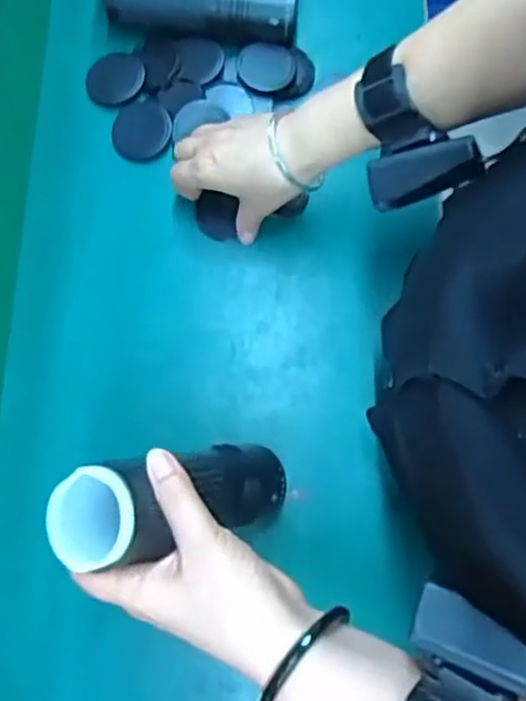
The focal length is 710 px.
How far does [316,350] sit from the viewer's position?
1.853 feet

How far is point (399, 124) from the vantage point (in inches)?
17.00

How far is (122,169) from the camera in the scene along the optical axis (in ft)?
1.948

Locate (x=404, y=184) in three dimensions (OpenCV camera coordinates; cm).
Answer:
(8.8, -10.4, 43.3)

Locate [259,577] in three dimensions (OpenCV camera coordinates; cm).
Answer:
(-0.1, 11.1, 38.1)

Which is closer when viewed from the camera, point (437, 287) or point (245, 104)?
point (437, 287)

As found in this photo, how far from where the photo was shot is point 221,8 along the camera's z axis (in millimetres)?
576

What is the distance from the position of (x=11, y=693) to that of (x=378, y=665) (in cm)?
28.7

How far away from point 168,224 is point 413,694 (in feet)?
1.234

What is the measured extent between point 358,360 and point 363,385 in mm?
20

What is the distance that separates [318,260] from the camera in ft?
1.915

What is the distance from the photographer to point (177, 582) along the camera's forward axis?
1.275 ft

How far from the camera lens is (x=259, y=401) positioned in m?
0.560

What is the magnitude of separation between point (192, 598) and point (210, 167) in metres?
0.282

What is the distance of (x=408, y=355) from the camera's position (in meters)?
0.409

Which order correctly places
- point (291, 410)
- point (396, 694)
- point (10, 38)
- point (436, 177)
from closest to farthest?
point (396, 694) → point (436, 177) → point (291, 410) → point (10, 38)

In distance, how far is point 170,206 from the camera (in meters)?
0.580

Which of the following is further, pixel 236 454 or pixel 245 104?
pixel 245 104

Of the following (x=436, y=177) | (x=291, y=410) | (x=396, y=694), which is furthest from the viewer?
(x=291, y=410)

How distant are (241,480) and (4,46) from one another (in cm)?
53.1

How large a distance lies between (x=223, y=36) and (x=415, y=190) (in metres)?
0.277

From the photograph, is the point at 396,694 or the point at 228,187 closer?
the point at 396,694

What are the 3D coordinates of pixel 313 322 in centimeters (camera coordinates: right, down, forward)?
(4.0, -2.4, 56.8)
